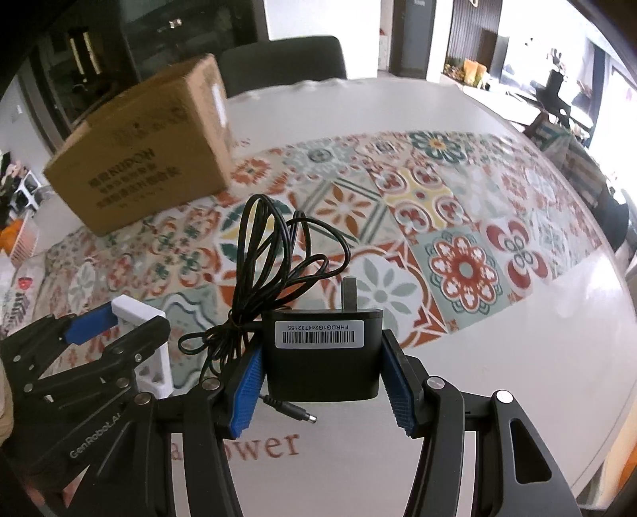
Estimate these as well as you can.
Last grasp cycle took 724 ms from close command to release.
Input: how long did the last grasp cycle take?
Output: The last grasp cycle took 724 ms.
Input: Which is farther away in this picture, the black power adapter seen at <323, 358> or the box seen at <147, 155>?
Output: the box
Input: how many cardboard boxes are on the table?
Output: just one
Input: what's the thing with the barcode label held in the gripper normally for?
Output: powering or charging a device
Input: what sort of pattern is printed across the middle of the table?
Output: It's a patchwork of floral tiles in reds, blues and creams.
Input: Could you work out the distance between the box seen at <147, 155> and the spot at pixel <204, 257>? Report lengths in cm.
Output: approximately 13 cm
